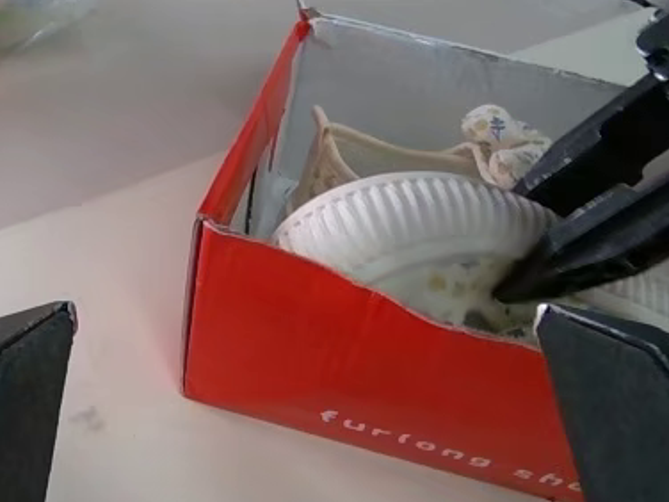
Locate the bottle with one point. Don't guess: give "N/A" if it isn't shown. N/A
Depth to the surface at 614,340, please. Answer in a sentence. The scene depth at the surface at 614,340 is 8.9 centimetres.
